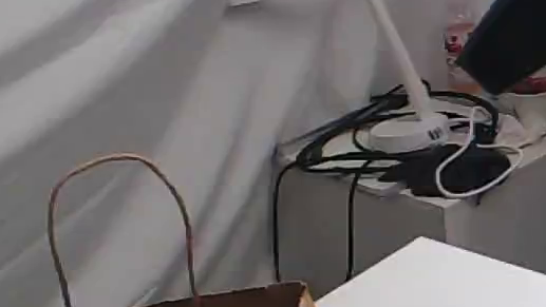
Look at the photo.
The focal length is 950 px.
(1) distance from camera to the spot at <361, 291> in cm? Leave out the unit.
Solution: 104
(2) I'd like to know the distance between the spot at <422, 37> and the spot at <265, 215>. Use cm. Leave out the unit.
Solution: 49
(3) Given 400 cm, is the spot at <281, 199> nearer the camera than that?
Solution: yes
